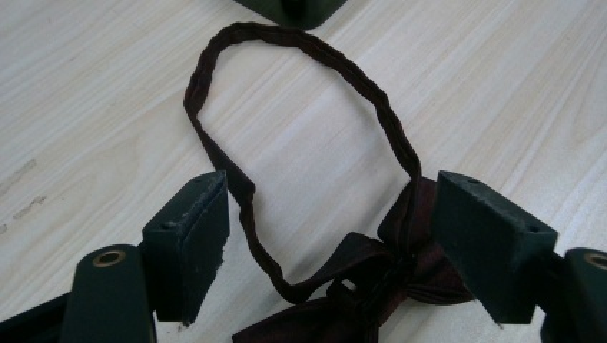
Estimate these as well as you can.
Out of the spot at (434, 175) and the spot at (113, 46), closest to the camera is the spot at (434, 175).
The estimated depth of the spot at (321, 30) from the camera is 199 mm.
The image puts the spot at (583, 227) at a depth of 135 mm.
Checking the spot at (411, 109) against the spot at (397, 223), the farther from the camera turns out to be the spot at (411, 109).
